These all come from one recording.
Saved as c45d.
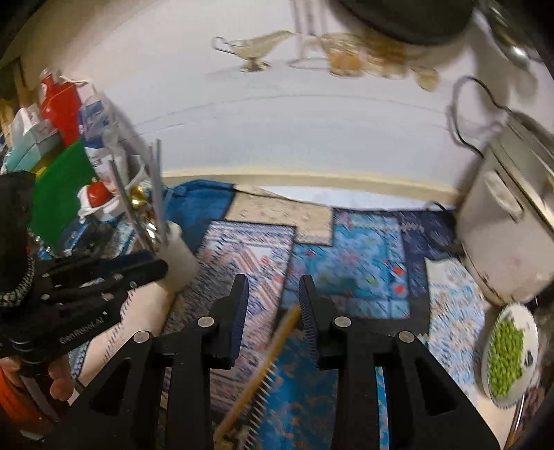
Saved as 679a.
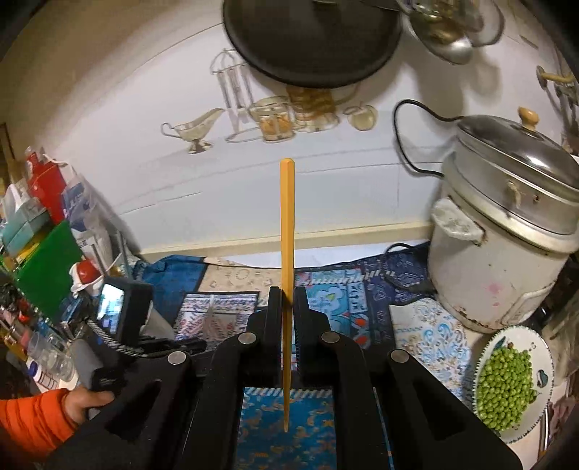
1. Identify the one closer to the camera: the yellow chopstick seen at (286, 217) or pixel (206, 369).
pixel (206, 369)
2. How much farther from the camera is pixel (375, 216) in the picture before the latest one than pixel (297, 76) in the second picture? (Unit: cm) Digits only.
13.3
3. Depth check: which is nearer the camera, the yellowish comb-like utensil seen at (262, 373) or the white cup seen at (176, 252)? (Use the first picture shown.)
yellowish comb-like utensil
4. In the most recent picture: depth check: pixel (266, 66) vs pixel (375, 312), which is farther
pixel (375, 312)
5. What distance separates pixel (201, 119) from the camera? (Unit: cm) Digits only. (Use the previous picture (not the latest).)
37.5
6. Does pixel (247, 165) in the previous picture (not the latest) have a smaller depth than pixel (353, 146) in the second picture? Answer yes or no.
No.
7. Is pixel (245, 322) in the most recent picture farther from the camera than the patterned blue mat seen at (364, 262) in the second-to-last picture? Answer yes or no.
Yes.
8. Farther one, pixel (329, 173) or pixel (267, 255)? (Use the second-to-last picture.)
pixel (329, 173)
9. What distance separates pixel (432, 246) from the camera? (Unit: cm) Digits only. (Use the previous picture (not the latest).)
29.6
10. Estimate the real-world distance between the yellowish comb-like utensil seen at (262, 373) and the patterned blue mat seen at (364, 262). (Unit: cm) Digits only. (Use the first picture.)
22.4
